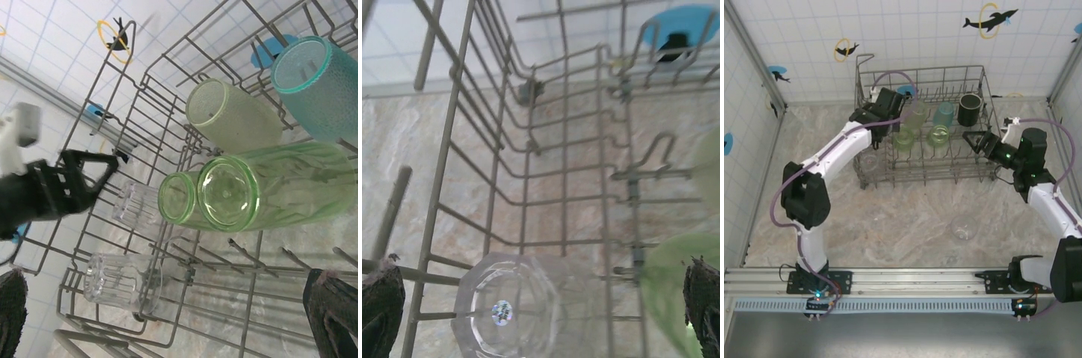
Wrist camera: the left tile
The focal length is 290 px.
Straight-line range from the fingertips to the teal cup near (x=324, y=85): 23.6 cm.
